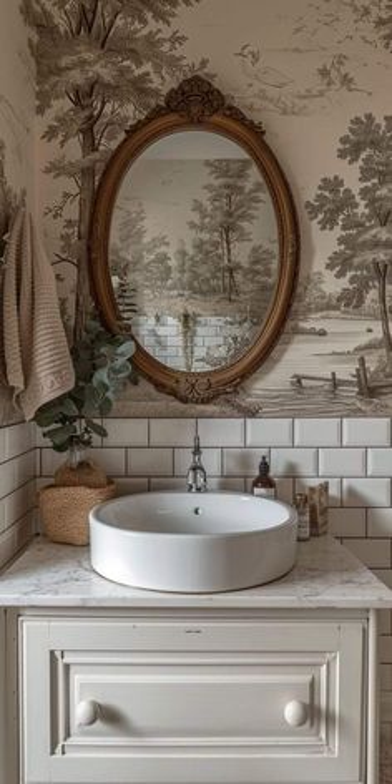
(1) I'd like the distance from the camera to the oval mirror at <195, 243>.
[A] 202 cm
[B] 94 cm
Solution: A
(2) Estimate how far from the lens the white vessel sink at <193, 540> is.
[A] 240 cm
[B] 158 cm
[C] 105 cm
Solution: B
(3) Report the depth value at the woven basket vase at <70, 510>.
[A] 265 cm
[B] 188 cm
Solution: B
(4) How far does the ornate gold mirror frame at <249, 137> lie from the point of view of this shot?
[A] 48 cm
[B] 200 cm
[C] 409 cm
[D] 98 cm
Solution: B
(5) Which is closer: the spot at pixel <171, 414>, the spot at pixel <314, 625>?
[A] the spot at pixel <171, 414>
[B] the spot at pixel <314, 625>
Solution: B
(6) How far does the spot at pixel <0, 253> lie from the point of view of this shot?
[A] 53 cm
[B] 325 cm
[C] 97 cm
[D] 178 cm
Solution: D
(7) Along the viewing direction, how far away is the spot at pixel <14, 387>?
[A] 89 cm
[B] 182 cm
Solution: B
